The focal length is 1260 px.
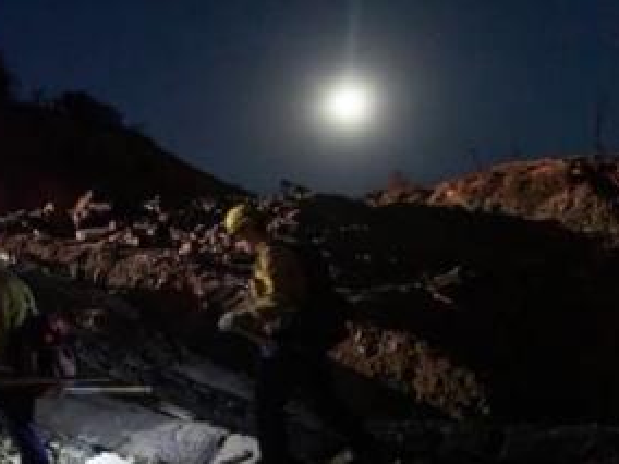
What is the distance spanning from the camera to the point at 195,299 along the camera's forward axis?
10.2 m

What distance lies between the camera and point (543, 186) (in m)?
12.2

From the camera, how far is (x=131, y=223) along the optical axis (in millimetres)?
12030

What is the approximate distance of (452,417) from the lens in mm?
9676

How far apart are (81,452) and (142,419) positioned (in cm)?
50

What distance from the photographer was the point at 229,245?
11.1m

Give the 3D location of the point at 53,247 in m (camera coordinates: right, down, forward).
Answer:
(-2.29, 0.14, 11.14)

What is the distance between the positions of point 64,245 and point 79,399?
2361 mm

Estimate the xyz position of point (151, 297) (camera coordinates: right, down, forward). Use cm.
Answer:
(-128, 53, 1024)

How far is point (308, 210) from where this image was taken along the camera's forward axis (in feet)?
38.1

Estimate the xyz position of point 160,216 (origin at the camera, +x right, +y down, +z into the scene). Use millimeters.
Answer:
(-1430, -145, 12057)

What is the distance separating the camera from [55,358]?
23.6ft

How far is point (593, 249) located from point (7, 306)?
6057 mm

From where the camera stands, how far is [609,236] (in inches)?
455

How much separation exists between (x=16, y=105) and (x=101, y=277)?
72.6ft

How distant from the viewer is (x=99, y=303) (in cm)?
1003

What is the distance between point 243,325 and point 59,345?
1076mm
